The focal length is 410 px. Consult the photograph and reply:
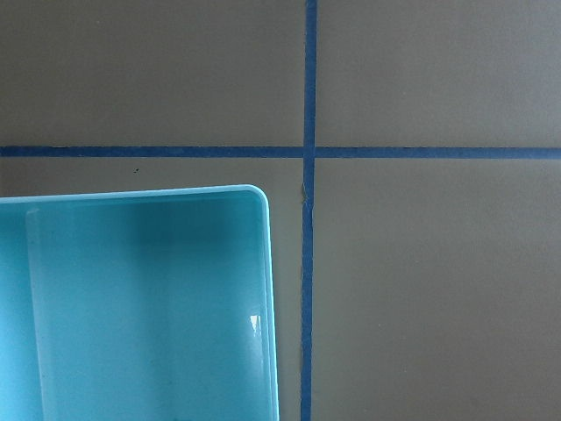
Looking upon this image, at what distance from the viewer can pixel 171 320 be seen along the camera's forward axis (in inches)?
15.19

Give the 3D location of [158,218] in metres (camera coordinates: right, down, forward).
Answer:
(-0.116, 0.009, 0.381)

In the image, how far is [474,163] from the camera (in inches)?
14.91

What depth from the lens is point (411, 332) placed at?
38.9cm

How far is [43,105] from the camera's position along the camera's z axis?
1.240ft

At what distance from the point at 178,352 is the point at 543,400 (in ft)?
1.172

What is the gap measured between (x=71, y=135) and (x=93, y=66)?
67 mm

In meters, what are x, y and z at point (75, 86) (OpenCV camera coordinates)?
(-0.191, -0.114, 0.377)

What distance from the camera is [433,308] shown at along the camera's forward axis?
387 millimetres

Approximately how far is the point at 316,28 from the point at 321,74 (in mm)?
41

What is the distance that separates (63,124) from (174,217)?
13.6cm

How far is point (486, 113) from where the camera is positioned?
37.6cm

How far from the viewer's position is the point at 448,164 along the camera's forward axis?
1.243 ft

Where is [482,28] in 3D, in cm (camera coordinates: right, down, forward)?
(18.4, -16.6, 37.1)

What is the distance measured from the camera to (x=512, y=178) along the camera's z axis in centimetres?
37.9

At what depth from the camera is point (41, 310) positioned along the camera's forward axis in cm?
38.6

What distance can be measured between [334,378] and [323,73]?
290 mm

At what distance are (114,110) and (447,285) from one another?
1.163ft
